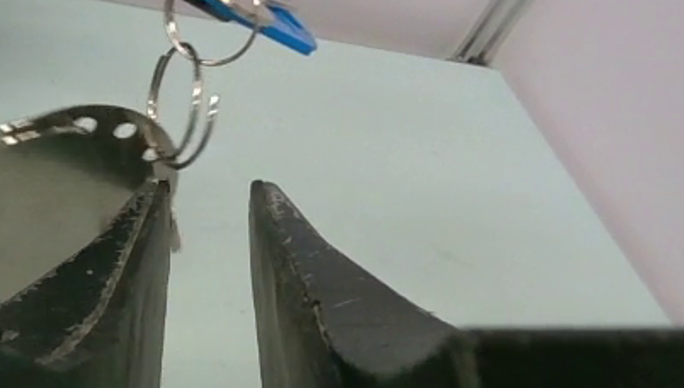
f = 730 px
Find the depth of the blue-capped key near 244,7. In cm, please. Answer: 13.4 centimeters
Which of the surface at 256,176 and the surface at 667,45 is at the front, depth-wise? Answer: the surface at 256,176
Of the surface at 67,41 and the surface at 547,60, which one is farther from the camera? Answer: the surface at 547,60
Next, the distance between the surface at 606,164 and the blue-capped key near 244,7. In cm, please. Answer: 72.6 centimeters
